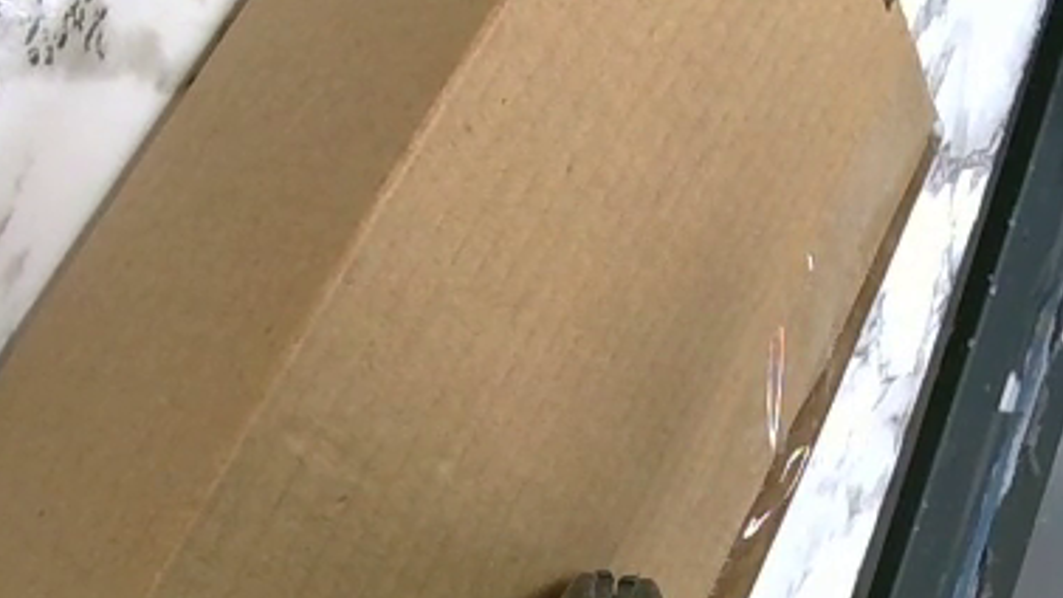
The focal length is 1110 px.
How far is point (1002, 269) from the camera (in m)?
0.392
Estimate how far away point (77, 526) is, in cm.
10.3
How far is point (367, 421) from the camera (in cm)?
11.0
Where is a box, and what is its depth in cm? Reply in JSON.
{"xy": [455, 308], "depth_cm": 11.6}
